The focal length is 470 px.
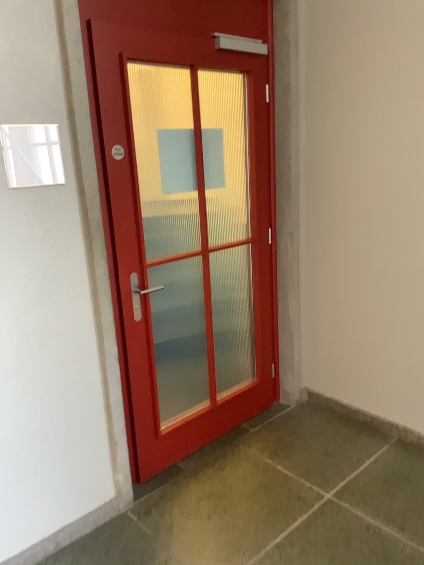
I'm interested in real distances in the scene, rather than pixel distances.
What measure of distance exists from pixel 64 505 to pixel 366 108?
2.35 metres

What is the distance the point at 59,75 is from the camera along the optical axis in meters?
1.70

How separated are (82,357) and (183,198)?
90 cm

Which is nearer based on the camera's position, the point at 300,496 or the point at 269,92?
the point at 300,496

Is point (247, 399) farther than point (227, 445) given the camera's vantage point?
Yes

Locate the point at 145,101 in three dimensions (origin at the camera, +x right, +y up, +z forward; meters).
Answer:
(-0.29, 0.78, 2.08)

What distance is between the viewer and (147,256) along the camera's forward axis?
7.30ft

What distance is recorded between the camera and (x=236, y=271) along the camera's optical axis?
8.94 ft

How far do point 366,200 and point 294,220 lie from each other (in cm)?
44

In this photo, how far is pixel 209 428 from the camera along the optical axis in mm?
2637

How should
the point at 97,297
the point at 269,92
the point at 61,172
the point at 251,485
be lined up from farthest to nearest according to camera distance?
the point at 269,92 > the point at 251,485 > the point at 97,297 > the point at 61,172

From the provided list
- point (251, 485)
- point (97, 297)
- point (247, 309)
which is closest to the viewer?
point (97, 297)

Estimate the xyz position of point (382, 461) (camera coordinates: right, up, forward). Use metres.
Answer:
(0.88, -0.95, 2.40)

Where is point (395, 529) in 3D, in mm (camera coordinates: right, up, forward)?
(776, -1068, 1972)

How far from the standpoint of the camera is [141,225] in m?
2.16

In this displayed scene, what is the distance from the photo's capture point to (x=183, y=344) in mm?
2467

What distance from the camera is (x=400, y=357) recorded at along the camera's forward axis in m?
2.54

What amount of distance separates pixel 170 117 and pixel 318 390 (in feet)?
6.23

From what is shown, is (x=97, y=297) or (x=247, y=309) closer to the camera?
(x=97, y=297)

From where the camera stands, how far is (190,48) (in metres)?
2.17

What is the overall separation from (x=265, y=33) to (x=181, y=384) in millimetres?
1919

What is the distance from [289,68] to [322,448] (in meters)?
2.06

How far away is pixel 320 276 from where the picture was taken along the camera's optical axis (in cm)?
283
